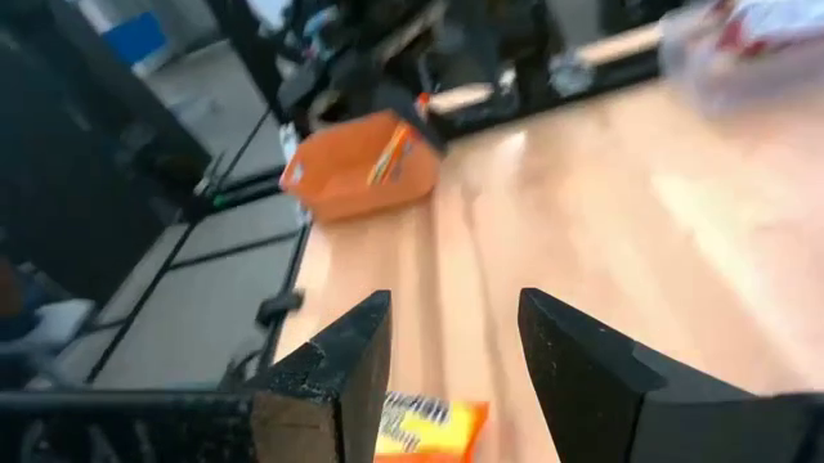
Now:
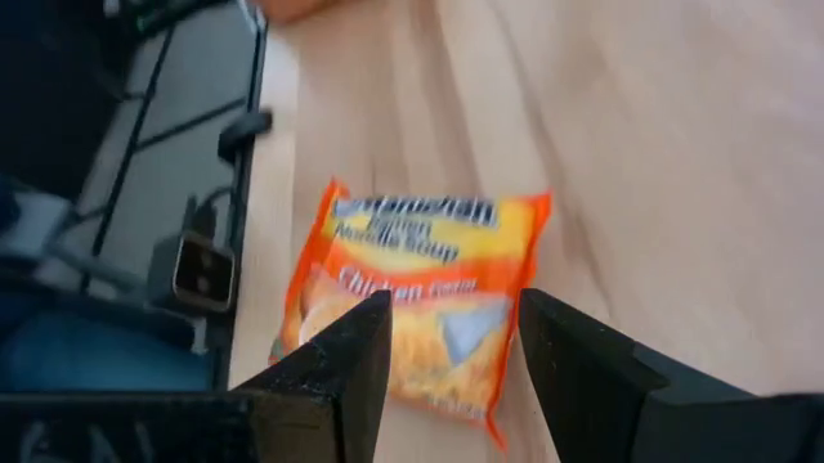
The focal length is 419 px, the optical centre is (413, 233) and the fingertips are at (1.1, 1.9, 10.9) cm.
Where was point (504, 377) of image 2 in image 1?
out of view
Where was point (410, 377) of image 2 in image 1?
out of view
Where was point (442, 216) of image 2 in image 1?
[411, 411]
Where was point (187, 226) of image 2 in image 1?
[224, 384]
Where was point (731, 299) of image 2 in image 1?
out of view
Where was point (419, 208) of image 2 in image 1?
[396, 402]
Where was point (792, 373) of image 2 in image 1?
out of view
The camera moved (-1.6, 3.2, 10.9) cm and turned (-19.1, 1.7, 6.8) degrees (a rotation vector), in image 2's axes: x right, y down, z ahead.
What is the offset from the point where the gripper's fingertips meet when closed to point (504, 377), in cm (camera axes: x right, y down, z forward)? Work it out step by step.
Same point in image 1: out of view, so can't triangulate
Estimated depth ≈ 20.2 cm
Right of the camera = (x - centre x) · depth / focal length = (504 - 413) · 20.2 / 419 = 4.4 cm
Down from the camera = (y - centre y) · depth / focal length = (377 - 233) · 20.2 / 419 = 6.9 cm
Offset = (right, down, depth) - fingertips = (4.4, 6.9, 20.2) - (1.1, 1.9, 10.9) = (3.3, 5.0, 9.3) cm
Between the fingers? no
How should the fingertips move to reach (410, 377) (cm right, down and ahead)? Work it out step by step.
Same point in image 1: out of view, so can't triangulate
Estimated depth ≈ 19.0 cm
Right of the camera = (x - centre x) · depth / focal length = (410 - 413) · 19.0 / 419 = -0.1 cm
Down from the camera = (y - centre y) · depth / focal length = (377 - 233) · 19.0 / 419 = 6.5 cm
Offset = (right, down, depth) - fingertips = (-0.1, 6.5, 19.0) - (1.1, 1.9, 10.9) = (-1.2, 4.6, 8.1) cm
Between the fingers? no
